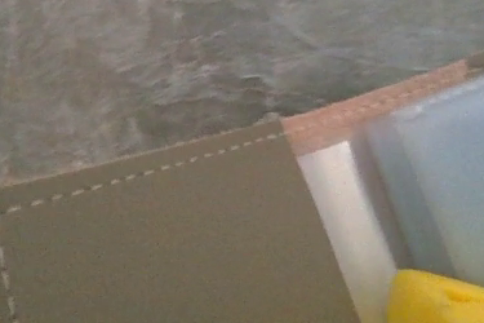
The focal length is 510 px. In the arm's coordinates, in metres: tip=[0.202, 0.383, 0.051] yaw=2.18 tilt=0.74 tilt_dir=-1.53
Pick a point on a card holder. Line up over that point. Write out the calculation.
Card holder: pixel (147, 238)
Going straight down, the gripper lands at: (306, 242)
Error right in the image ≈ 0.008 m (measured parallel to the ground, though from here the point appears left of the landing spot)
Error up in the image ≈ 0.020 m
Image right, in the arm's axes = (cos(yaw), sin(yaw)) = (cos(2.18), sin(2.18)) = (-0.572, 0.820)
Image up, in the arm's axes = (-sin(yaw), cos(yaw)) = (-0.820, -0.572)
Move = error right × image right + error up × image up = 0.008 × (-0.572, 0.820) + 0.020 × (-0.820, -0.572) = (-0.021, -0.005) m
Goal = tip + move = (0.202, 0.383) + (-0.021, -0.005) = (0.181, 0.378) m
Length of the move = √((-0.021)² + (-0.005)²) = 0.022 m
Lined up before the move (within 0.02 m)? 0.022 ≥ 0.02, so no
